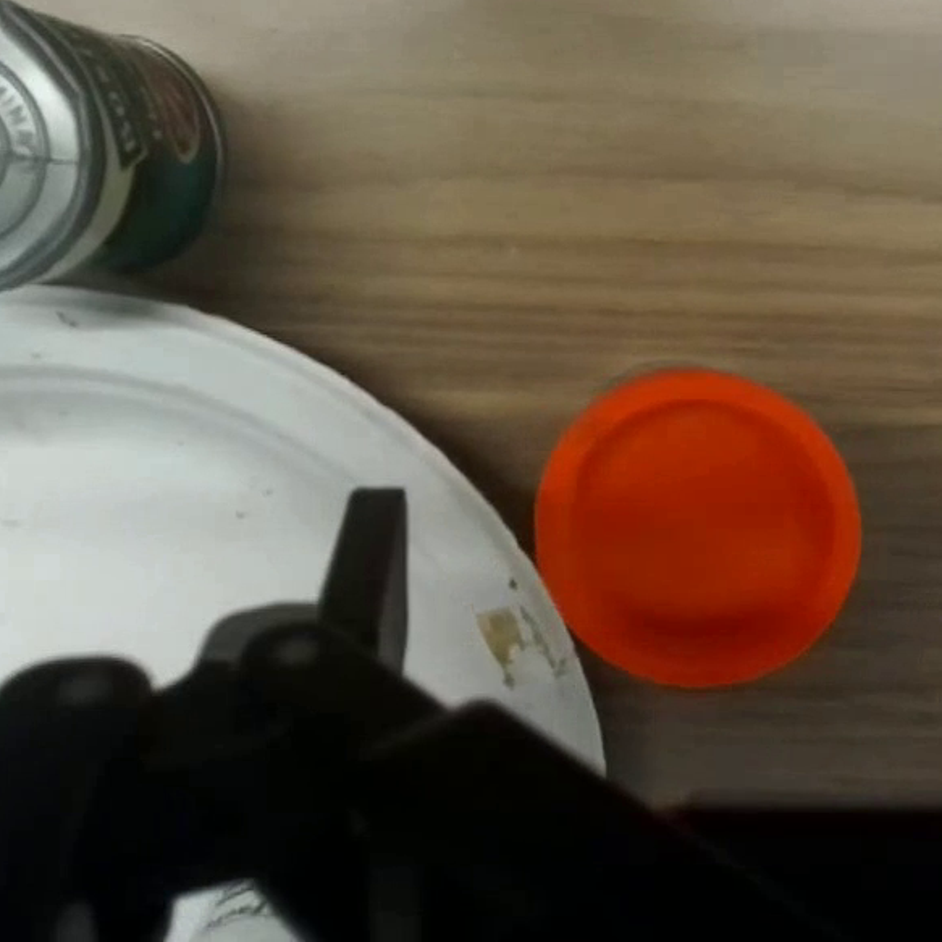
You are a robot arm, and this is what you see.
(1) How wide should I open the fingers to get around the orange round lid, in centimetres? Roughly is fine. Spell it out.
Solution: five centimetres
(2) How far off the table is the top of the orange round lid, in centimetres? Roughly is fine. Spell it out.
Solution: six centimetres
